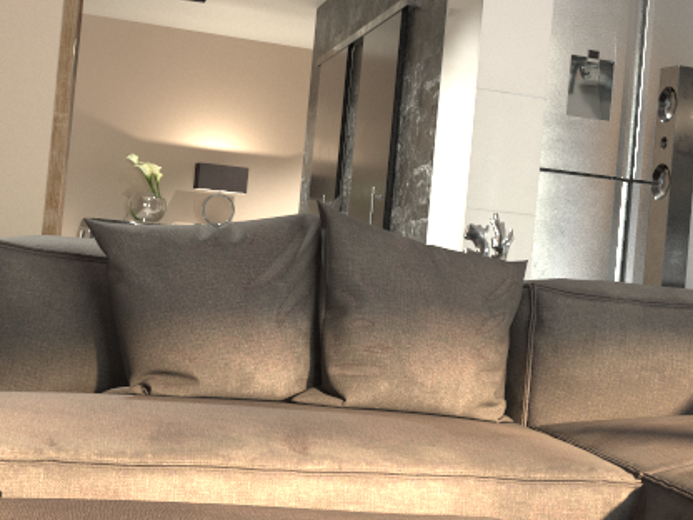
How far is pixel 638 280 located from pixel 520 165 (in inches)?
30.5

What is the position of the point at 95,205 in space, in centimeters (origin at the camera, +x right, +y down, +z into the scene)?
(-198, -44, 1239)

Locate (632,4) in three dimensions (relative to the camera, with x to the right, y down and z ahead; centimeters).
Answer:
(126, -114, 642)

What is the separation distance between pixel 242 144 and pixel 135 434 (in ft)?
34.6

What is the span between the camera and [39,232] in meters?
5.20

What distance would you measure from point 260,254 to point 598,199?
3803 mm

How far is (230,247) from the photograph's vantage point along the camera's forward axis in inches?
110

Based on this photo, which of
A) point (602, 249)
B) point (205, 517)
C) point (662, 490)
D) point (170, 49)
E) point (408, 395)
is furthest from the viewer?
point (170, 49)

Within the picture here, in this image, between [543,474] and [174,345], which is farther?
[174,345]

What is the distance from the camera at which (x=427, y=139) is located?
6.95m

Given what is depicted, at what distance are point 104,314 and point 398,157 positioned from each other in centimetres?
477

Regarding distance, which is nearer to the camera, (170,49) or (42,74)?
(42,74)

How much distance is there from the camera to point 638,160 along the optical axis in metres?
6.45

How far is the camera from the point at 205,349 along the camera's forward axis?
2714mm

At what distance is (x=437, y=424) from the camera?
8.46ft

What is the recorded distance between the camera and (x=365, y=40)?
8.55 m

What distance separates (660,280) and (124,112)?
9.20 m

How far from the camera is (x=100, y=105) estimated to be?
12381 mm

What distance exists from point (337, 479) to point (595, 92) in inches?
179

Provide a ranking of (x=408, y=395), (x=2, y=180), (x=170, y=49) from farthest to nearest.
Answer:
(x=170, y=49) → (x=2, y=180) → (x=408, y=395)

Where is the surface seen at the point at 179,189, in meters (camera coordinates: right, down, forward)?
(-1.35, -0.59, 12.60)

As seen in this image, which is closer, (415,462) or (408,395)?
(415,462)

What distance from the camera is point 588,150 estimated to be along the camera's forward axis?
251 inches
